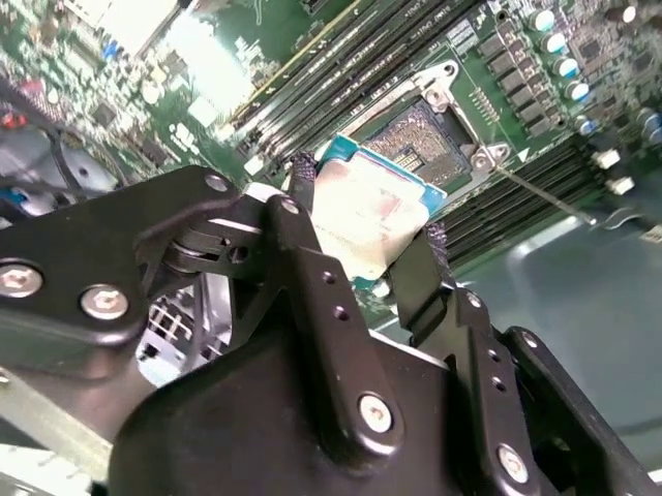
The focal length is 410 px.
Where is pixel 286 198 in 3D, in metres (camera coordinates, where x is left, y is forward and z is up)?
(0.012, 0.114, 0.013)

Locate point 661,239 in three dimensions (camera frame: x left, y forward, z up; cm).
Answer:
(-16.6, 20.3, 0.3)

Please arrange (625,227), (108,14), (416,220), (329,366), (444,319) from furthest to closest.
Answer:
(625,227) > (108,14) > (416,220) > (444,319) > (329,366)

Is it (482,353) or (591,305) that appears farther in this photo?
(591,305)

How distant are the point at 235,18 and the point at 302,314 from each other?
0.180 m

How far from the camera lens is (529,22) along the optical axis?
0.193 meters

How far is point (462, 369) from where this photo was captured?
8.8cm

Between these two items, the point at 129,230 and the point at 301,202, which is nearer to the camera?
the point at 129,230

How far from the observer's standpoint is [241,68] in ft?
0.699

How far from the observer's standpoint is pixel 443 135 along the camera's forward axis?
22.3 centimetres

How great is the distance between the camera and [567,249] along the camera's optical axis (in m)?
0.239

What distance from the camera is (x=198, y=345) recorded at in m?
0.245

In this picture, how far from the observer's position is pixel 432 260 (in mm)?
136

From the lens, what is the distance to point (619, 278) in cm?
20.4

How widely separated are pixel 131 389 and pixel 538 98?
0.226m

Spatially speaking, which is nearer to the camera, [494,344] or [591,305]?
[494,344]

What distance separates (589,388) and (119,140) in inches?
10.82

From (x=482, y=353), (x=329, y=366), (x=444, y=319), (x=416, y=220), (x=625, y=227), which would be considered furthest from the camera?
(x=625, y=227)

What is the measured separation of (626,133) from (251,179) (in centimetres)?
21.1

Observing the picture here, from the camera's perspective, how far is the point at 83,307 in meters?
0.058

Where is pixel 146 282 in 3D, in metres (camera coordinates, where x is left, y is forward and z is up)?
(0.039, 0.088, -0.008)

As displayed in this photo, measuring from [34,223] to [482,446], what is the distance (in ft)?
0.270

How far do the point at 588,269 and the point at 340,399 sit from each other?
0.695ft
